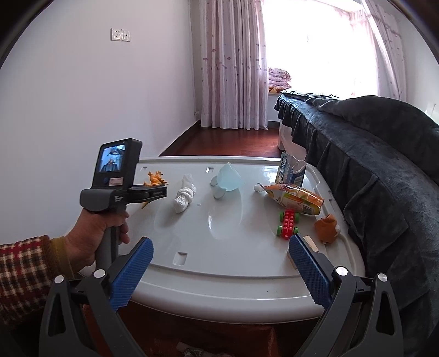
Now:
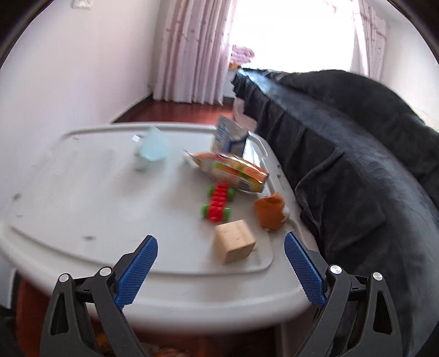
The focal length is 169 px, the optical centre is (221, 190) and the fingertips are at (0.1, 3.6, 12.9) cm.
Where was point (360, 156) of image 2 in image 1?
[390, 180]
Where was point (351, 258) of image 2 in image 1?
[386, 260]
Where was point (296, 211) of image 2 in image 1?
[344, 228]
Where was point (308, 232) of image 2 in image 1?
[353, 243]
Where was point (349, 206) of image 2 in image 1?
[383, 221]
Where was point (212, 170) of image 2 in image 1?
[281, 199]
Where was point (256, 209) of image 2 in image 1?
[316, 228]
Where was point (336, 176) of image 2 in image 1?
[373, 198]
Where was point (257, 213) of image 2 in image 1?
[316, 231]
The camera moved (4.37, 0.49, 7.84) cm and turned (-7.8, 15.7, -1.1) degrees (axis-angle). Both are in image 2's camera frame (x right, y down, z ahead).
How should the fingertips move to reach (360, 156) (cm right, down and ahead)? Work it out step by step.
Same point in image 1: (390, 180)
Lens distortion: too large to triangulate
Depth ≈ 17.3 cm
Right of the camera ≈ 19.6 cm
Down from the camera ≈ -4.7 cm
From the fingertips = (right, down, depth) − fingertips = (19.6, -4.7, 17.3) − (0.1, 3.6, 12.9) = (19.5, -8.3, 4.4) cm
Would the fingertips close on that exact spot? no
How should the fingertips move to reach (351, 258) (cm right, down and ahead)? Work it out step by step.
Same point in image 1: (386, 260)
Lens distortion: too large to triangulate
Depth ≈ 16.1 cm
Right of the camera ≈ 17.3 cm
Down from the camera ≈ 8.9 cm
From the fingertips = (right, down, depth) − fingertips = (17.3, 8.9, 16.1) − (0.1, 3.6, 12.9) = (17.2, 5.3, 3.2) cm
Would the fingertips close on that exact spot? no
